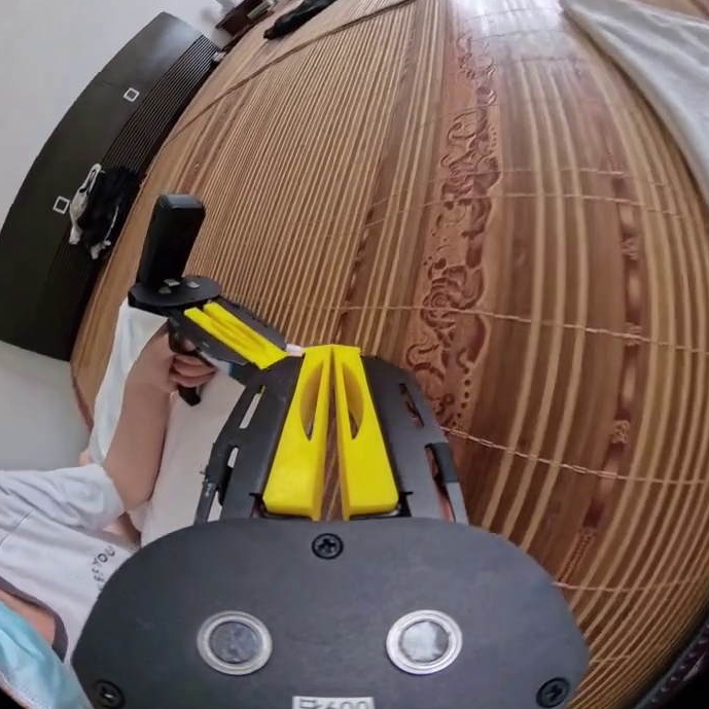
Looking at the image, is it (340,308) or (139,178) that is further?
(139,178)

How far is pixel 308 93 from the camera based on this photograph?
38.2cm

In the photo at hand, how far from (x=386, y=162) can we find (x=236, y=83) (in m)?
0.892

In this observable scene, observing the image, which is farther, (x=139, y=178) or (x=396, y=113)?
(x=139, y=178)

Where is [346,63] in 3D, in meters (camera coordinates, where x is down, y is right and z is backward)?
(-0.505, -0.005, -0.346)

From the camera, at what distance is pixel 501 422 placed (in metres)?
0.162

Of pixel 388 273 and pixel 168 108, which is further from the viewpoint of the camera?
pixel 168 108

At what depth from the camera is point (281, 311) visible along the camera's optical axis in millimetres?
302

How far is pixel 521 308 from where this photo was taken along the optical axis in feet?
0.543

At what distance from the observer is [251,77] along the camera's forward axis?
1.939 ft

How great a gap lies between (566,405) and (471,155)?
0.204 metres

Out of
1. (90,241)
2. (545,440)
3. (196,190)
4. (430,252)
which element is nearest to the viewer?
(545,440)

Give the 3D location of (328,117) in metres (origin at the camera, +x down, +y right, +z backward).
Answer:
(-0.342, -0.033, -0.334)

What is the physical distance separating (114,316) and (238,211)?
0.629 metres

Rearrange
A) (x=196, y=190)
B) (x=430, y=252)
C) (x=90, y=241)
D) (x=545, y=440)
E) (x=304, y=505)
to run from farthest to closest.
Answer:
(x=90, y=241), (x=196, y=190), (x=430, y=252), (x=545, y=440), (x=304, y=505)

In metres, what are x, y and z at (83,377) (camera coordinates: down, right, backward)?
(0.128, -1.064, -0.848)

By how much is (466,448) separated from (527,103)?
0.294 meters

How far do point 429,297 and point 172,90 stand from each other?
7.127ft

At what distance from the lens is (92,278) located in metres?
1.165

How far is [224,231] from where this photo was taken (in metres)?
0.412

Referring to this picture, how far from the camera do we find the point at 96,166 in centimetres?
76.8

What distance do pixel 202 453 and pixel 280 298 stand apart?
0.232 metres

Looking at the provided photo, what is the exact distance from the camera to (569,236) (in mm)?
150
